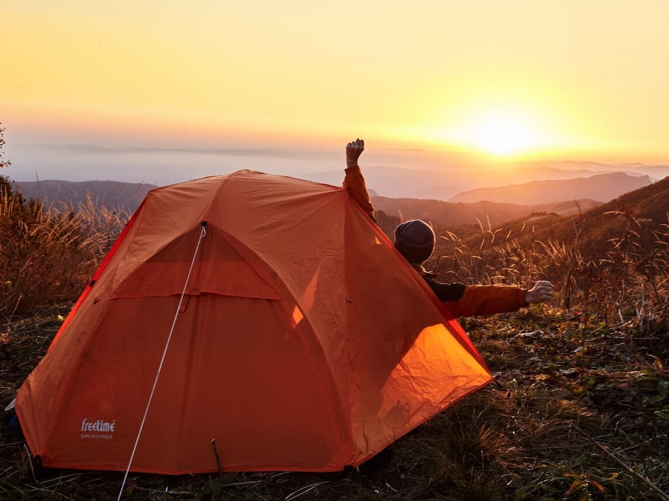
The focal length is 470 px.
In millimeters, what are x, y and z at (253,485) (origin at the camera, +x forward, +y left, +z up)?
(3025, 513, -1498)

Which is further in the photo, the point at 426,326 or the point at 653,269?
the point at 653,269

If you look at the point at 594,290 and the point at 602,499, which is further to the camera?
the point at 594,290

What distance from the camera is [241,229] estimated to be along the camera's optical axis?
3.57m

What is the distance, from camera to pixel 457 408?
379 centimetres

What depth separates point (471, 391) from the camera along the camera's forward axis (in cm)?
375

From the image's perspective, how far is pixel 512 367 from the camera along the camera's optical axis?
15.1 feet

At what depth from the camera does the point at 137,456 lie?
3088 mm

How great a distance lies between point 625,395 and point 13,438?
476 cm

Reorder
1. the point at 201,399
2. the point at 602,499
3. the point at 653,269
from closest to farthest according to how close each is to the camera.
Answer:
1. the point at 602,499
2. the point at 201,399
3. the point at 653,269

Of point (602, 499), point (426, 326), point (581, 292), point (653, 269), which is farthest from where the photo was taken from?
point (653, 269)

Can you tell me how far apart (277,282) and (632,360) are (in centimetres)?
329

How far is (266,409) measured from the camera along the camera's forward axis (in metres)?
3.13

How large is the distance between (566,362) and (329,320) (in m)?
2.56

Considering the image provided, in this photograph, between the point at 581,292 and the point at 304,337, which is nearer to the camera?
the point at 304,337

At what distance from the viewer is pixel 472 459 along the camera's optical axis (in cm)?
318

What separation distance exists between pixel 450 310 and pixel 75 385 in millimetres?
2941

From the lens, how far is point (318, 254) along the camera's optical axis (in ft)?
12.0

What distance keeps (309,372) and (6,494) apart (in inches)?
81.0

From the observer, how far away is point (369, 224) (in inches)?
160

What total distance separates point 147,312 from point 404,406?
197 cm

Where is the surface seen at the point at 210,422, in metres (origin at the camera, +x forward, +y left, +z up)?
(3.12, 0.81, -1.13)

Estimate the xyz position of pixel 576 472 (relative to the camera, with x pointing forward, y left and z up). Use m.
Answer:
(2.92, -1.51, -1.39)
